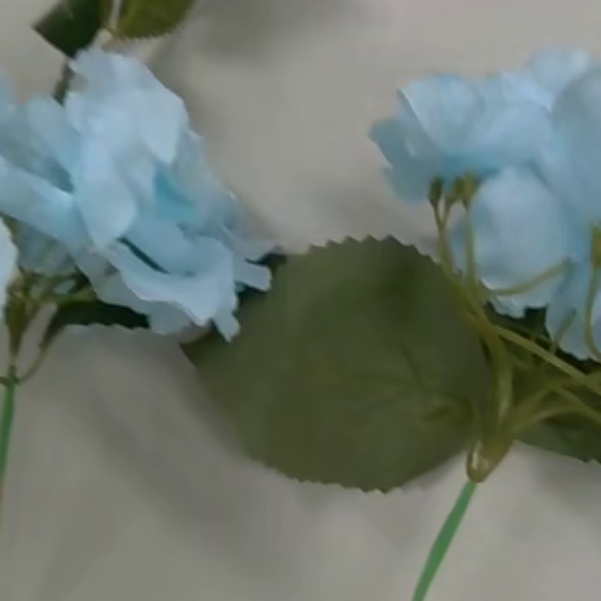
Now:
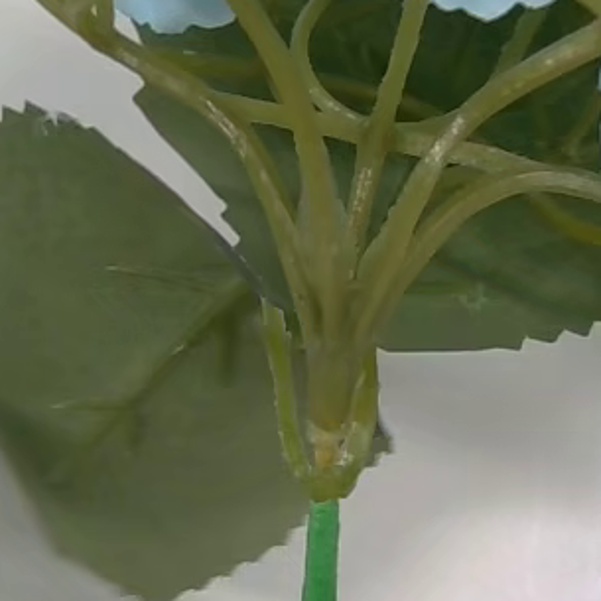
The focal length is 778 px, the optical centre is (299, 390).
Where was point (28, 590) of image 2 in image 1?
[181, 473]
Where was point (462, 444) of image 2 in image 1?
[514, 489]
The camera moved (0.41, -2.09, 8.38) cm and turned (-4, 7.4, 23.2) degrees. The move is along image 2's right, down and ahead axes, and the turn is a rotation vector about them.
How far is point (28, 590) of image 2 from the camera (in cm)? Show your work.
Match in image 1: (181, 473)
Lens distortion: small
With the camera's turn undone = (181, 473) rotated by (4, -7.4, -23.2) degrees = (112, 482)
Parallax in y = 482 - 590 = -108 px
Pixels from centre = 482 - 390 = 92 px
Depth = (focal length * move down - pixels from centre * move ahead) / parallax = (778 * (-2.09) - 92 * 8.38) / (-108) = (-1626.02 - 770.96) / (-108) = -2396.98 / (-108) = 22.2 cm
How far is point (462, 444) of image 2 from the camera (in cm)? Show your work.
Match in image 1: (514, 489)
Lens distortion: small
With the camera's turn undone = (514, 489) rotated by (4, -7.4, -23.2) degrees = (421, 364)
Parallax in y = 364 - 444 = -80 px
Pixels from centre = 364 - 390 = -26 px
Depth = (focal length * move down - pixels from centre * move ahead) / parallax = (778 * (-2.09) - (-26) * 8.38) / (-80) = (-1626.02 - (-217.88)) / (-80) = -1408.14 / (-80) = 17.6 cm
